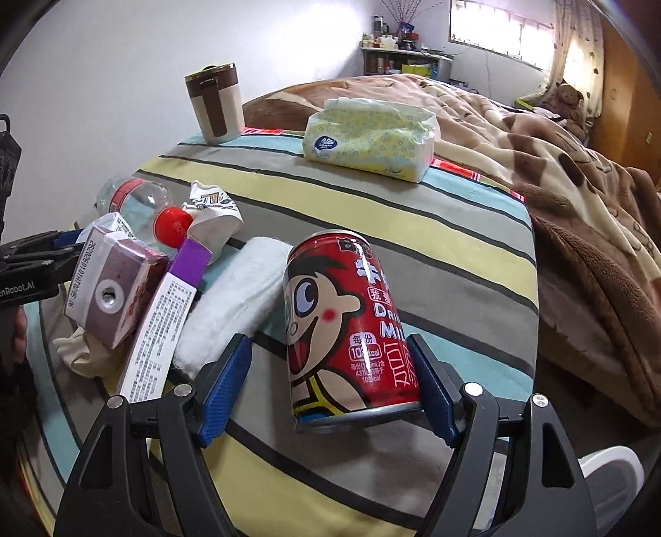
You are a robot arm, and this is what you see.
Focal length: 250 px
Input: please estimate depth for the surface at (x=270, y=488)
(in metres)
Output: Its depth is about 0.086 metres.
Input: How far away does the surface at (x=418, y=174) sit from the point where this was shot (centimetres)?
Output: Estimated at 22.0 centimetres.
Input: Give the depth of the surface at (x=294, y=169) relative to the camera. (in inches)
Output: I'd say 10.4 inches.
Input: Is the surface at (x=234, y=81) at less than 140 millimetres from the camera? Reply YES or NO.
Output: NO
